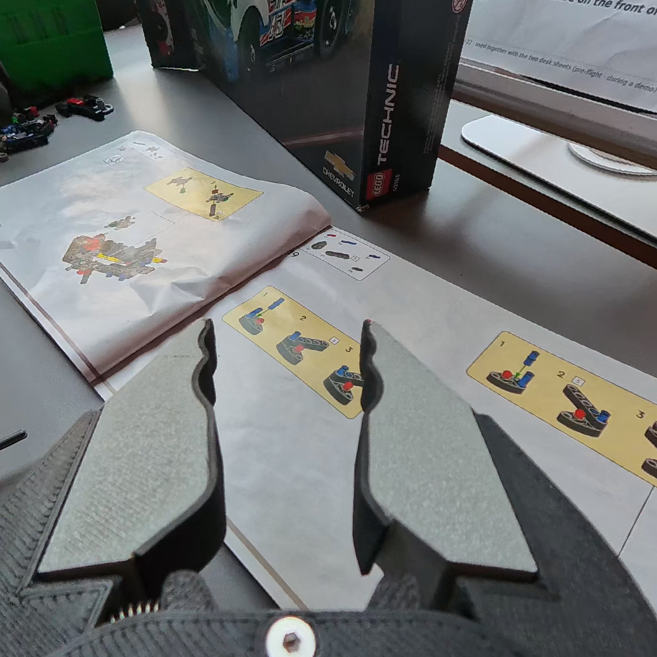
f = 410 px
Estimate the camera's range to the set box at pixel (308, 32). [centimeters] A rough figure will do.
30 centimeters.
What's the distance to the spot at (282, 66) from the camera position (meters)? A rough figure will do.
0.35 meters.
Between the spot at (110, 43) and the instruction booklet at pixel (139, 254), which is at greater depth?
The spot at (110, 43).
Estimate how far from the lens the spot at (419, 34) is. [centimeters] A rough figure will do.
26 centimeters.
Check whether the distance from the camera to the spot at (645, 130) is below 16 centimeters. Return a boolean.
False
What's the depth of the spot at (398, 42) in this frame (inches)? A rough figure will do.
10 inches.
